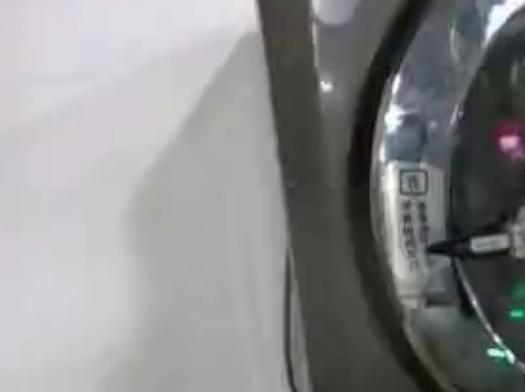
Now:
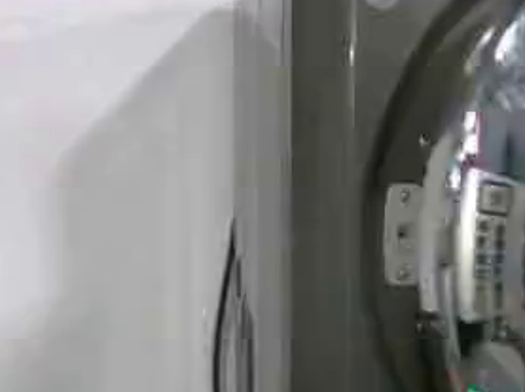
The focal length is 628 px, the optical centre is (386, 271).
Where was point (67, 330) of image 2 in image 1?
[156, 341]
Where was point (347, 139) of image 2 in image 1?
[326, 144]
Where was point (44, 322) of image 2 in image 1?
[137, 337]
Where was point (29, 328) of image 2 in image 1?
[125, 343]
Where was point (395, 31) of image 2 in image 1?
[352, 40]
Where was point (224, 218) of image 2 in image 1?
[279, 224]
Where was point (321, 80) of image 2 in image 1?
[296, 96]
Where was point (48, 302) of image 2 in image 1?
[137, 318]
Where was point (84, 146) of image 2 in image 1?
[148, 177]
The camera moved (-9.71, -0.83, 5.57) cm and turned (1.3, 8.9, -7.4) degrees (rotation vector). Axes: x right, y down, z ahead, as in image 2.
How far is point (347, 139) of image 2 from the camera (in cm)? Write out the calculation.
In image 1: (326, 144)
Lens distortion: small
With the camera's turn undone = (326, 144) rotated by (-1.3, -8.9, 7.4) degrees = (243, 143)
Shift in x = 243 - 347 = -104 px
Pixels from centre = 243 - 386 = -143 px
Depth = (focal length * move right - pixels from centre * move ahead) / shift = (628 * (-9.71) - (-143) * 5.57) / (-104) = (-6097.88 - (-796.51)) / (-104) = -5301.37 / (-104) = 51.0 cm
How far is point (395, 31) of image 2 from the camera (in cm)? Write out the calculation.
In image 1: (352, 40)
Lens distortion: small
With the camera's turn undone = (352, 40) rotated by (-1.3, -8.9, 7.4) degrees = (283, 43)
Shift in x = 283 - 395 = -112 px
Pixels from centre = 283 - 386 = -103 px
Depth = (focal length * move right - pixels from centre * move ahead) / shift = (628 * (-9.71) - (-103) * 5.57) / (-112) = (-6097.88 - (-573.71)) / (-112) = -5524.17 / (-112) = 49.3 cm
